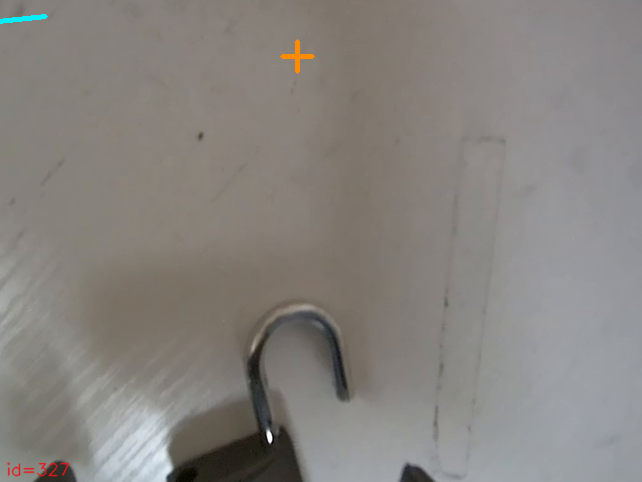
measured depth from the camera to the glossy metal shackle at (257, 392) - 10.4 cm
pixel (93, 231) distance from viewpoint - 8.5 cm
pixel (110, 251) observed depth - 8.7 cm
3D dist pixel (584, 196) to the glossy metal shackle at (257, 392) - 9.8 cm
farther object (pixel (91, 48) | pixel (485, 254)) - pixel (485, 254)
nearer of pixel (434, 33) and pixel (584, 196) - pixel (434, 33)
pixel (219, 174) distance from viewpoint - 9.2 cm
